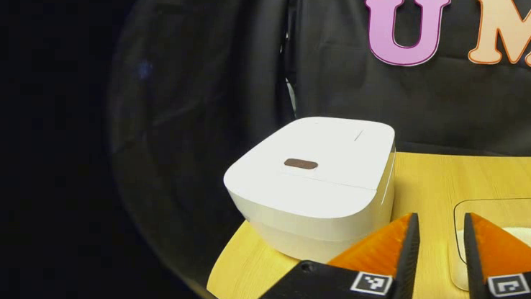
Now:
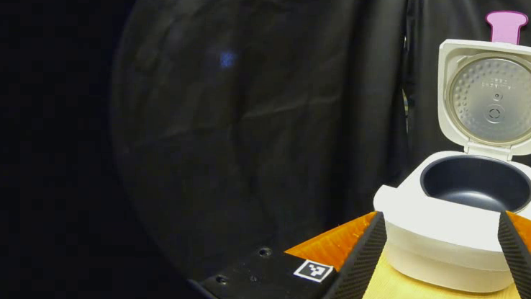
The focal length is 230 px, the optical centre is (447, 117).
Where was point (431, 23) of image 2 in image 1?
[310, 12]
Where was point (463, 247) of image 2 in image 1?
[282, 209]
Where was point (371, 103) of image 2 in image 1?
[257, 95]
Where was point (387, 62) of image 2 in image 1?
[270, 53]
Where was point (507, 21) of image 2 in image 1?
[385, 3]
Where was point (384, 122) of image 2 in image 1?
[271, 113]
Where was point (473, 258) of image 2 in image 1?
[296, 221]
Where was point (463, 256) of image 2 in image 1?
[289, 219]
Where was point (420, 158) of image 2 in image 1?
hidden
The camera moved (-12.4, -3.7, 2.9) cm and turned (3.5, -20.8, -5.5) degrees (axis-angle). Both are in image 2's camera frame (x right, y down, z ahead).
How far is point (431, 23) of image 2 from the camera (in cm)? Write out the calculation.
Match in image 1: (310, 12)
Lens distortion: too large to triangulate
Depth ~ 74.0 cm
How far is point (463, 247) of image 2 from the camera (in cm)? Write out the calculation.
Match in image 1: (282, 209)
Lens distortion: too large to triangulate
Depth ~ 19.2 cm
